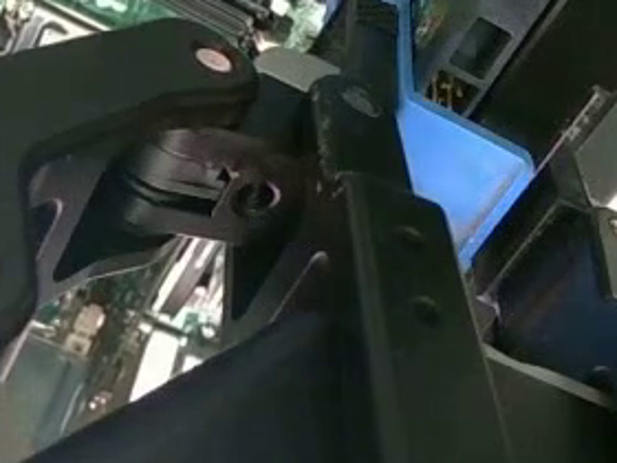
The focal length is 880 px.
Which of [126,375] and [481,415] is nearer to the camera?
[481,415]

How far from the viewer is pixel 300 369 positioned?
83 millimetres

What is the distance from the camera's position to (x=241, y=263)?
0.12 m

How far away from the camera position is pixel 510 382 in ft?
0.30

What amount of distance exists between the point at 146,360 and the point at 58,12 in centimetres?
19.3

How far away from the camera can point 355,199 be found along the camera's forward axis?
0.307 feet

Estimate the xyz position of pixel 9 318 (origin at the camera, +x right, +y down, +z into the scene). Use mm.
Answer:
(-23, 7, 71)

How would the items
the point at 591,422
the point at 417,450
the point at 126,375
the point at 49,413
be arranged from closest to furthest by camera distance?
1. the point at 417,450
2. the point at 591,422
3. the point at 49,413
4. the point at 126,375

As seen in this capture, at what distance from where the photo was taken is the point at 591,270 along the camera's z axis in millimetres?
120

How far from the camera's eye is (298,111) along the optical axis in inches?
4.77

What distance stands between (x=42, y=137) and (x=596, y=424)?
64 millimetres

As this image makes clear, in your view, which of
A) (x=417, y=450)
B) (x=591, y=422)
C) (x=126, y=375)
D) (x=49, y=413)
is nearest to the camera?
(x=417, y=450)

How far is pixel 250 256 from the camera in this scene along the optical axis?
115mm

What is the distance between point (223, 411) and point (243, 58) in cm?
5.7

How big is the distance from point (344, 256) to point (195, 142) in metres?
0.03

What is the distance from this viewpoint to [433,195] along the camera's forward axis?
131 mm

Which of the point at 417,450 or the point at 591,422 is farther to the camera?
the point at 591,422

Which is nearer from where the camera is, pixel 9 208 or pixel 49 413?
pixel 9 208

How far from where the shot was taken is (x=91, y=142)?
0.09 meters

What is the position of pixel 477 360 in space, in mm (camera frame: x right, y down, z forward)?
(16, 12, 81)

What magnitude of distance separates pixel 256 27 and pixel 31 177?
301 millimetres

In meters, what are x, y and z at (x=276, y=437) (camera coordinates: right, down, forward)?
(-0.002, 0.017, 0.076)
